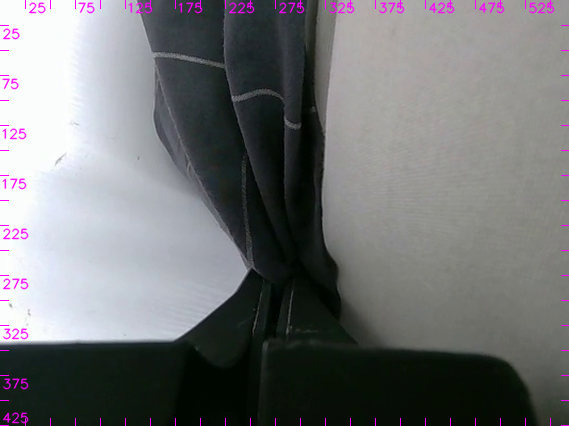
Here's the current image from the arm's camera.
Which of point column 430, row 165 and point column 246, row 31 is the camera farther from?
point column 246, row 31

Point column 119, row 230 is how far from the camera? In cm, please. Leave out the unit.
29.5

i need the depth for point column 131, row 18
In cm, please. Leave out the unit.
29.6

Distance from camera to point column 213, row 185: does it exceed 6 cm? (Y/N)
Y.

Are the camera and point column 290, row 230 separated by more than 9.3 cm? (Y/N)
Y.

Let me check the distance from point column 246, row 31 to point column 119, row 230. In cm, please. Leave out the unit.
22.1

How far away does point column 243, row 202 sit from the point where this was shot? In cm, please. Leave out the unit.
12.2

